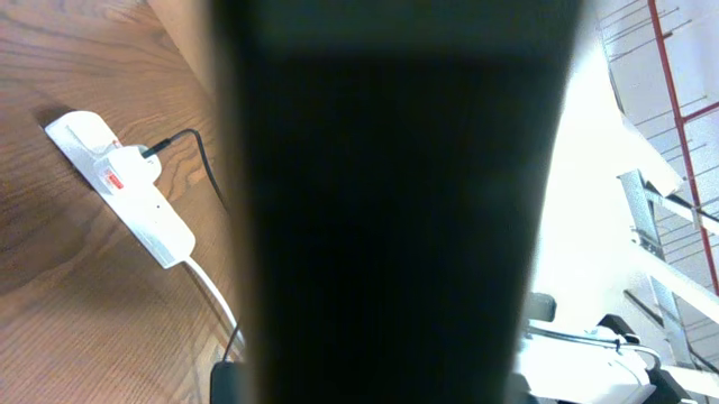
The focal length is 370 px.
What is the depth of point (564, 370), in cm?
28.5
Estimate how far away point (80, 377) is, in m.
0.31
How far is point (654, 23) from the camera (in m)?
2.45
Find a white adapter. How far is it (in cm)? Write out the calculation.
Position in the image: (118, 172)
Endpoints: (107, 201), (157, 158)
Size in pixels = √((157 − 107)² + (201 − 158)²) = 66 px
True size ≈ 7.3 cm
Depth = focal length × true size / size in pixels = 370 × 7.3 / 66 = 40.9 cm
